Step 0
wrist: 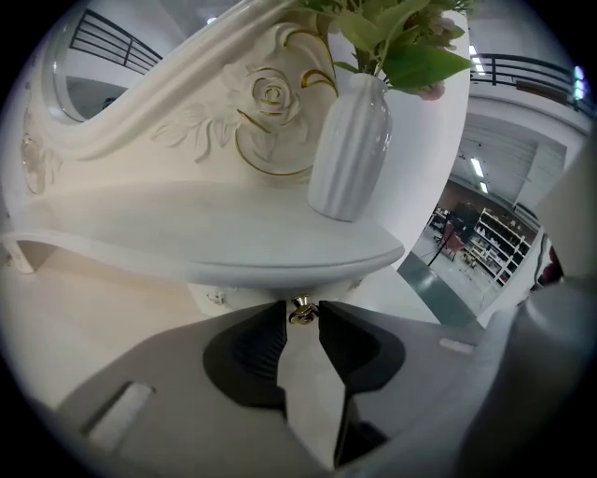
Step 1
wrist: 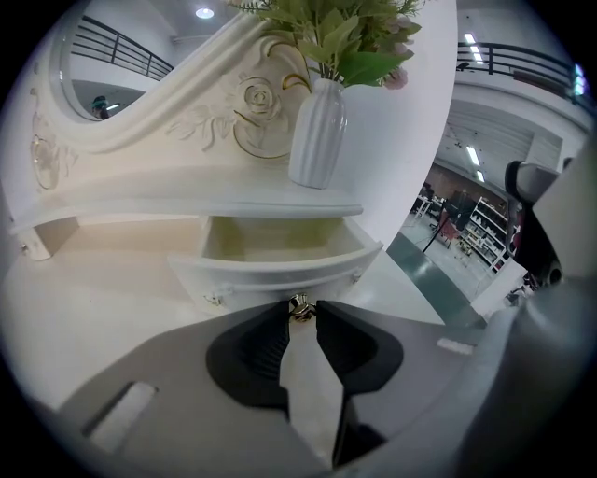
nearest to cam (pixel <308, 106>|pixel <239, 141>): Pixel <308, 106>.
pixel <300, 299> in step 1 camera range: 0.098 metres.
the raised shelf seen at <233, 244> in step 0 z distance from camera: 0.069 metres.
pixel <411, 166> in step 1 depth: 0.358 metres.
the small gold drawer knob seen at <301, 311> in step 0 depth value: 0.097 metres.
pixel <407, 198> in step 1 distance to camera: 0.454 metres.
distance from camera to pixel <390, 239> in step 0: 0.115 metres.
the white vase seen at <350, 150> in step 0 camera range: 0.092 metres.
